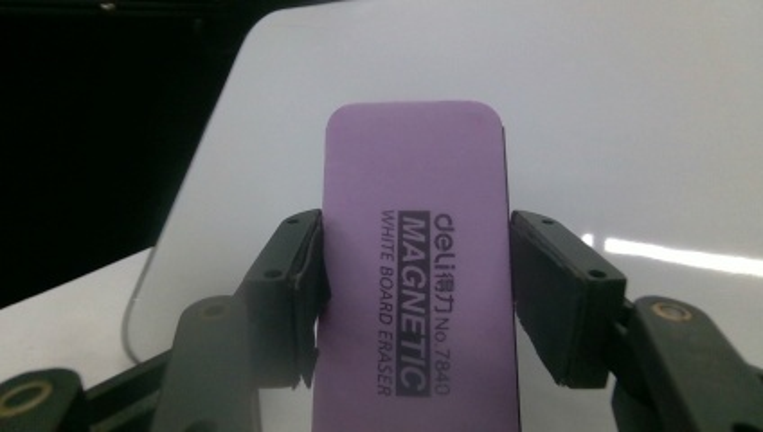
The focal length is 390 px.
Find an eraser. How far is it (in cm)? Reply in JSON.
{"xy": [416, 366], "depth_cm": 9.1}
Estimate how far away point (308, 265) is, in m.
0.079
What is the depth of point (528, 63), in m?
0.193
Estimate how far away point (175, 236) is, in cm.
29.6
